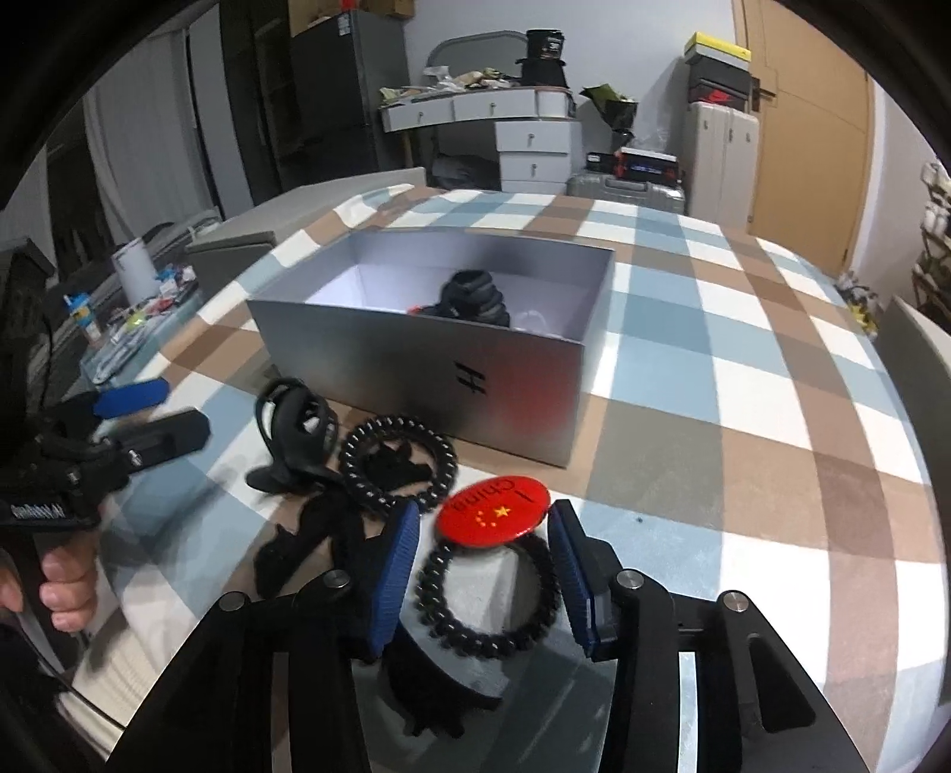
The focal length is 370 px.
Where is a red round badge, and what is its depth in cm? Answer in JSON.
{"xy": [497, 511], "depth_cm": 12.5}
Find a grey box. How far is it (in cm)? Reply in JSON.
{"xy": [334, 326], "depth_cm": 15.2}
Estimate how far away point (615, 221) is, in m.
0.399
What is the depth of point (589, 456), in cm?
15.9
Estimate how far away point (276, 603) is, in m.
0.067
